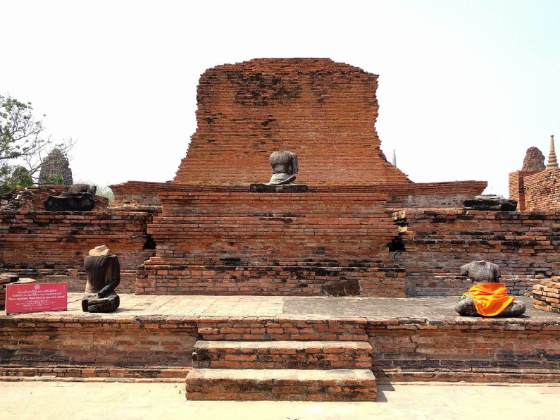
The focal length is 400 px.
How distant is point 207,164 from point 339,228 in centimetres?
605

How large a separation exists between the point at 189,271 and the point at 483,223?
186 inches

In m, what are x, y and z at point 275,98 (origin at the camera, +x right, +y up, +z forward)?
(-0.14, 3.30, 11.75)

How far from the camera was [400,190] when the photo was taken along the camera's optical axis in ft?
32.3

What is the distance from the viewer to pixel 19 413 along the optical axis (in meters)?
3.34

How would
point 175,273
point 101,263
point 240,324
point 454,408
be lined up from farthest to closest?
point 175,273, point 101,263, point 240,324, point 454,408

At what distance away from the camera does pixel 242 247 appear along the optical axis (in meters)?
6.20

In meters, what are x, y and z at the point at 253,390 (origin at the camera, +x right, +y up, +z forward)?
(-0.23, -1.62, 3.57)

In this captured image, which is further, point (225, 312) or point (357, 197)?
point (357, 197)

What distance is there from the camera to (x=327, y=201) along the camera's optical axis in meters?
6.31

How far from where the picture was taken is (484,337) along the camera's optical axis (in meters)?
4.18

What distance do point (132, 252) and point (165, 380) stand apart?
3.17 m

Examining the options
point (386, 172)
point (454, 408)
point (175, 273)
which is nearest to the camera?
point (454, 408)

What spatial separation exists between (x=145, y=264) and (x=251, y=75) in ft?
25.4

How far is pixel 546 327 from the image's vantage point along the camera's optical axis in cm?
410

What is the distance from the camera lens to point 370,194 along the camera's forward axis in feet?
20.7

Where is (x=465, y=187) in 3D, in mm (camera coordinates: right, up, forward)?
(4526, 561, 9686)

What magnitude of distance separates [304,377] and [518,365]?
2.30 m

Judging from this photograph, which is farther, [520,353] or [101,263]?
[101,263]

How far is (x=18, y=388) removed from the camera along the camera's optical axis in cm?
386

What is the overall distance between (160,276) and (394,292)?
3449 millimetres

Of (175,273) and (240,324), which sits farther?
(175,273)

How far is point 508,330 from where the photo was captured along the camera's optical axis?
413 centimetres
